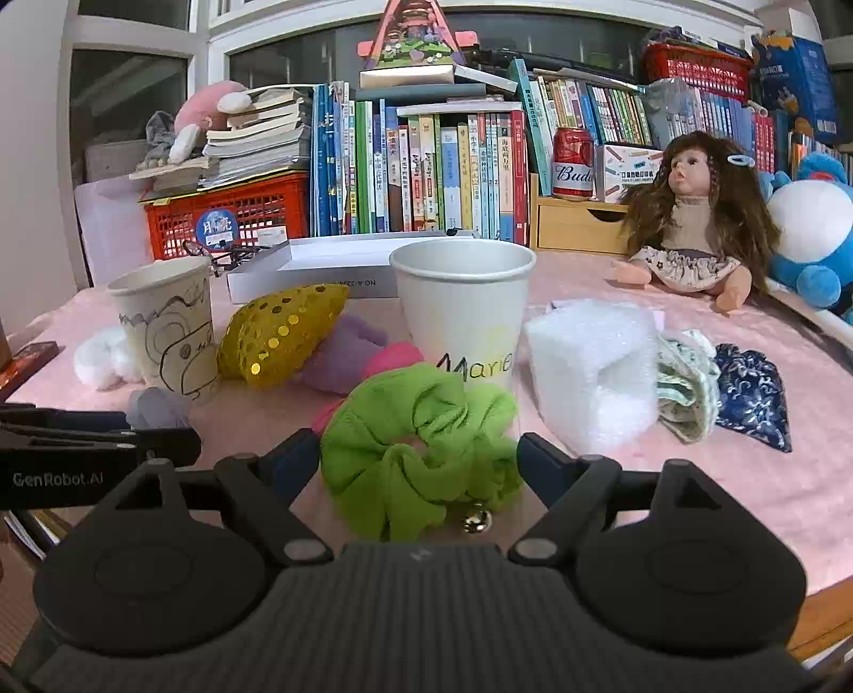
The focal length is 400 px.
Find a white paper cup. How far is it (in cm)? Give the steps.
Position in the image: (464, 314)
Edges: (398, 293), (523, 319)
Span in the image = √((523 - 398)² + (319 - 293)²) = 128 px
Actual span ≈ 6.3 cm
Distance = focal length · actual span / span in the image = 400 · 6.3 / 128 = 19.7 cm
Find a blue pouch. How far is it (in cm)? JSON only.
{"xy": [751, 394], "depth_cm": 17.8}
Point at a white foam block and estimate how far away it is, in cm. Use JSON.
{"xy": [592, 368], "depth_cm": 15.9}
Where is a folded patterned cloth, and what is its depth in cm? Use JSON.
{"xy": [687, 389], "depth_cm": 16.6}
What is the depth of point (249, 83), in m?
0.820
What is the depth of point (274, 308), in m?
0.220
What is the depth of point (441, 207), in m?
0.653
